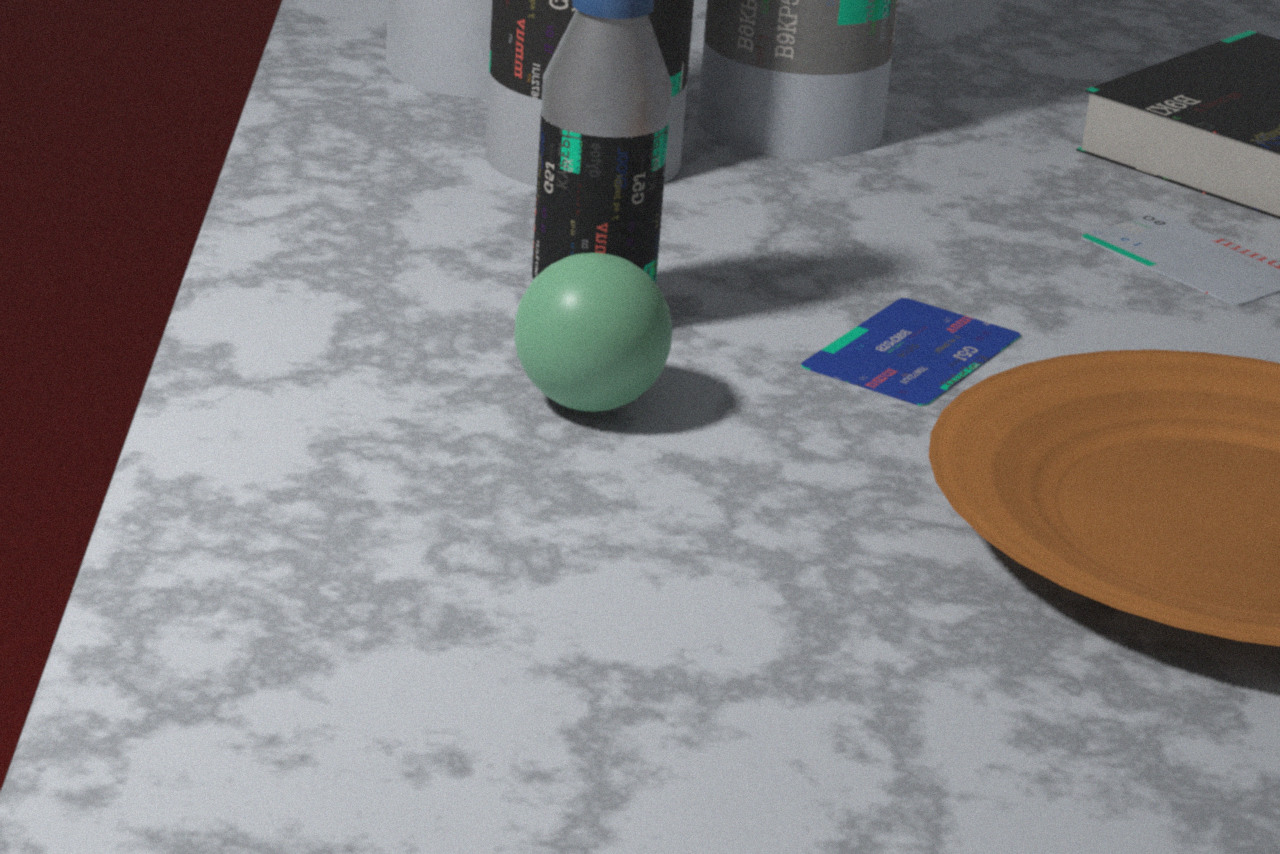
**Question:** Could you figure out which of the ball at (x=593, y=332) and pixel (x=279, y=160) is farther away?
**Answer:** Measured from the camera, the farther of the ball at (x=593, y=332) and pixel (x=279, y=160) is pixel (x=279, y=160).

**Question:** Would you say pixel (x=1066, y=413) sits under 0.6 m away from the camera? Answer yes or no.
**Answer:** no

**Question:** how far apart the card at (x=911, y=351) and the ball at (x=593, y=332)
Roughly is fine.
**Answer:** Straight-line distance, the card at (x=911, y=351) to the ball at (x=593, y=332): 0.16 m.

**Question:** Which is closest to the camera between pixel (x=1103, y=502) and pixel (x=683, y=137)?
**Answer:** Of pixel (x=1103, y=502) and pixel (x=683, y=137), nearest the camera position is pixel (x=1103, y=502).

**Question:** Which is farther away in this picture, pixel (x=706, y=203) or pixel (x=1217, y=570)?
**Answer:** Of pixel (x=706, y=203) and pixel (x=1217, y=570), the camera is farther from pixel (x=706, y=203).

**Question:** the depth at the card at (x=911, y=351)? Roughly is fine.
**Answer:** Seen from the camera, the card at (x=911, y=351) lies at a depth of 1.01 m.

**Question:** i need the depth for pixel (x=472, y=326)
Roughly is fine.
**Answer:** The distance between the lens and pixel (x=472, y=326) is 1.01 m.

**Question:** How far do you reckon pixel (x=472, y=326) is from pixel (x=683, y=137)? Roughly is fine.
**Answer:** Measured point to point, pixel (x=472, y=326) and pixel (x=683, y=137) are 0.24 m apart.

